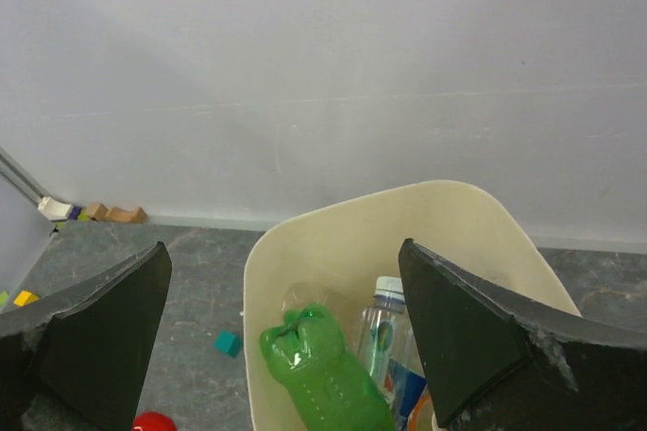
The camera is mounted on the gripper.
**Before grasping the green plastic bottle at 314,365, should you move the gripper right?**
Yes

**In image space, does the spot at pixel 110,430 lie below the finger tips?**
Yes

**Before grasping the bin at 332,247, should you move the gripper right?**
Yes

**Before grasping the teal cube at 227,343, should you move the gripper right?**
No

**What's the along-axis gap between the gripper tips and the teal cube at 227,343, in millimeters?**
122 mm

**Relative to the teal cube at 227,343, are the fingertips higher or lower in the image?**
Higher

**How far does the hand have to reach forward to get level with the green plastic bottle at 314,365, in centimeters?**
0.8 cm

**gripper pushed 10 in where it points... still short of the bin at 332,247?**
No

